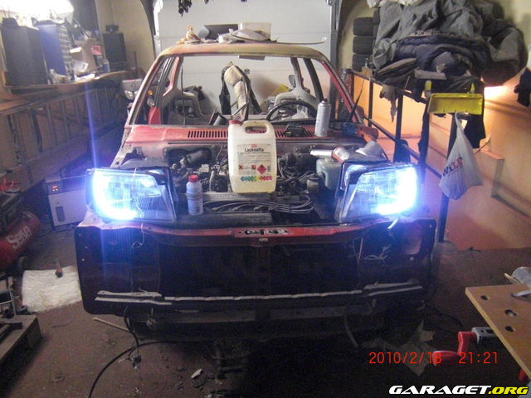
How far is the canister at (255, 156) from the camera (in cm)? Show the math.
Edge pixels: (252, 120), (252, 194)
Real size ~ 30.7 cm
Size in pixels = 194 - 120 = 74 px
Focal length ~ 430 px
Distance = focal length * real size / size in pixels = 430 * 30.7 / 74 = 178.4 cm
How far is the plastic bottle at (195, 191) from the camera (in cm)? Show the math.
Edge pixels: (193, 173), (195, 215)
Real size ~ 15.6 cm
Size in pixels = sqrt((195 - 193)**2 + (215 - 173)**2) = 42 px
Distance = focal length * real size / size in pixels = 430 * 15.6 / 42 = 159.7 cm
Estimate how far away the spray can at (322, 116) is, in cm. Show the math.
Edge pixels: (325, 99), (320, 137)
Real size ~ 19.7 cm
Size in pixels = sqrt((325 - 320)**2 + (137 - 99)**2) = 38 px
Distance = focal length * real size / size in pixels = 430 * 19.7 / 38 = 222.9 cm
